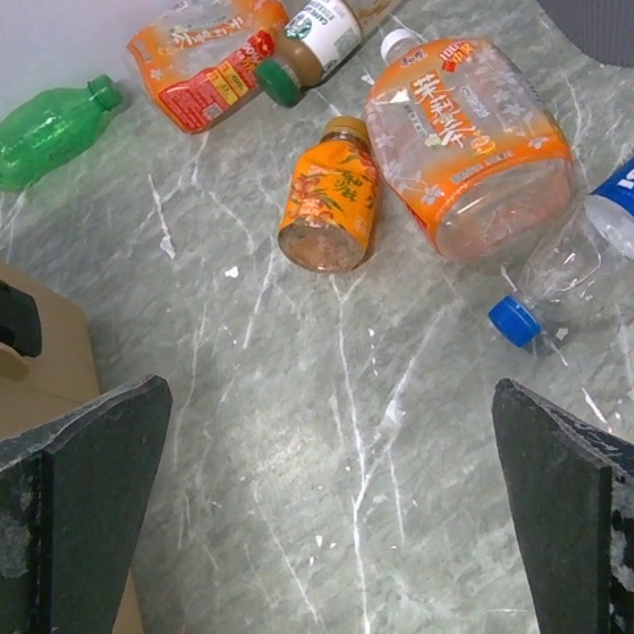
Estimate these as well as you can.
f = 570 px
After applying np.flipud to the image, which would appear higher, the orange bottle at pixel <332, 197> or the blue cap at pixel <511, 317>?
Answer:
the blue cap
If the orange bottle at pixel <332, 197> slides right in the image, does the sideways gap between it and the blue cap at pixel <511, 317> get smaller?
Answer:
yes
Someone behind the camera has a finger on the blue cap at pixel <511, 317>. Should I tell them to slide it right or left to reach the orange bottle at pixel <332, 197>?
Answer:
left
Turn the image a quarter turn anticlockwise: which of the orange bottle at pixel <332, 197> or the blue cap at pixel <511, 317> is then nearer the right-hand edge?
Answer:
the blue cap
